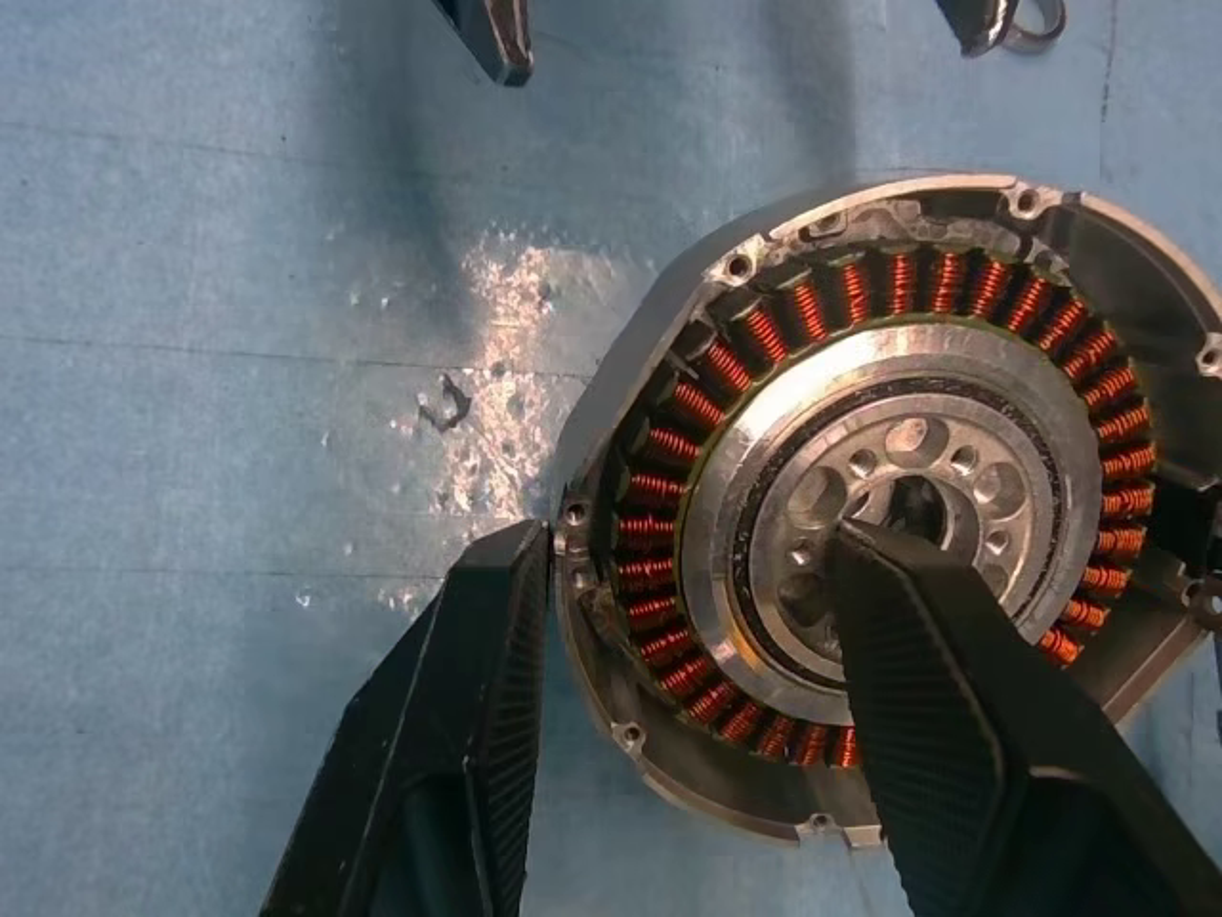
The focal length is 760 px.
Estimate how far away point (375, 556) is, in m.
0.128
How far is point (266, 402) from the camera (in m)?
0.127
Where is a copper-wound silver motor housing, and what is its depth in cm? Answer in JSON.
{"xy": [1007, 409], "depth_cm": 9.6}
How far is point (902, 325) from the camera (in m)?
0.093
